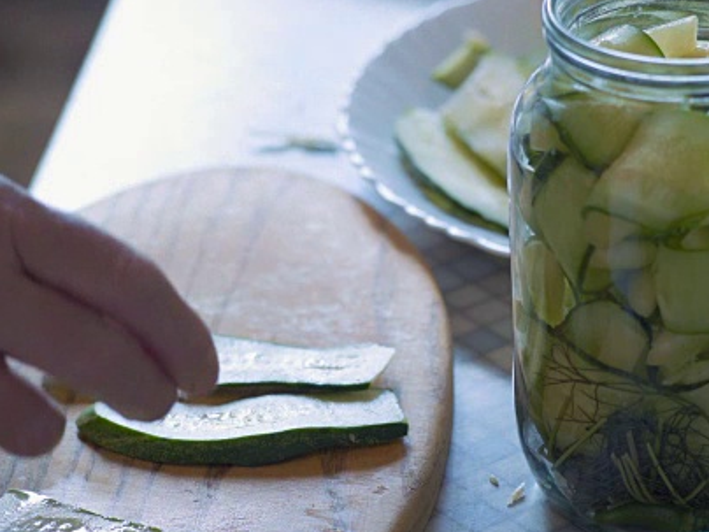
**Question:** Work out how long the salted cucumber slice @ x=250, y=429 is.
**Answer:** That's around 11.2 centimeters.

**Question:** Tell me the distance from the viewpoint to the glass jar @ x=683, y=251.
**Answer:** I'd estimate 66.9 centimeters.

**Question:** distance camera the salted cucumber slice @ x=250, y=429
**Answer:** 77.8 centimeters.

